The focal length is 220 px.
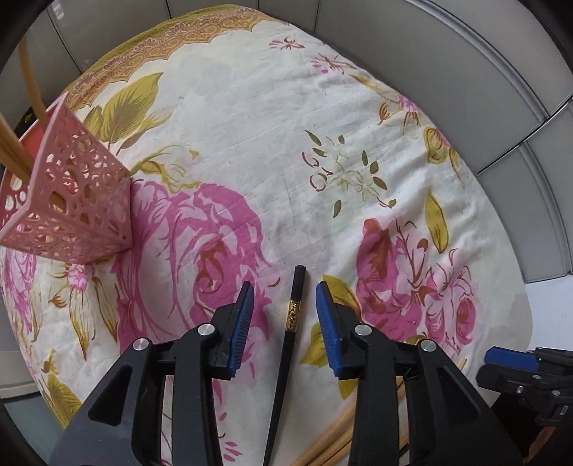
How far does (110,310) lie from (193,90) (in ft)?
0.703

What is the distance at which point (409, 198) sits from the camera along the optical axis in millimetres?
153

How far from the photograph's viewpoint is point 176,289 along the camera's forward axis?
0.132 metres

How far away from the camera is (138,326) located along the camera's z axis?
0.123 m

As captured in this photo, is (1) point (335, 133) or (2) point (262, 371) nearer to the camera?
(2) point (262, 371)

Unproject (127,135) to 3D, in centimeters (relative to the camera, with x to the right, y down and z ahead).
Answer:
(-15.6, -9.7, 15.9)

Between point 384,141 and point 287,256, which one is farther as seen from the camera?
point 384,141

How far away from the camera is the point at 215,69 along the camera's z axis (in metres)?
0.183

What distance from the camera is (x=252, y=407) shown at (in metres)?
0.114

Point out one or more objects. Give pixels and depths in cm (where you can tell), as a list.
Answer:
- pink lattice holder [72, 201]
- floral cloth [287, 151]: 16.0 cm
- chopstick [292, 344]: 12.7 cm

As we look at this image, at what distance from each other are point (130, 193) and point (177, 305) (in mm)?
99

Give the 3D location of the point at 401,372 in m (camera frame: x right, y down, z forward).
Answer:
(0.045, 0.054, 0.066)

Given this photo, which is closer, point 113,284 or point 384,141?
point 113,284

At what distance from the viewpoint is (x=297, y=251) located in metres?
0.142

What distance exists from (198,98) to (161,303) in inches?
7.20

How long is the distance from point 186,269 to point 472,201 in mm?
254

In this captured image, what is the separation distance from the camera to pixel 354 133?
16.7 cm

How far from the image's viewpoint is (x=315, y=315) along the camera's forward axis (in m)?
0.133
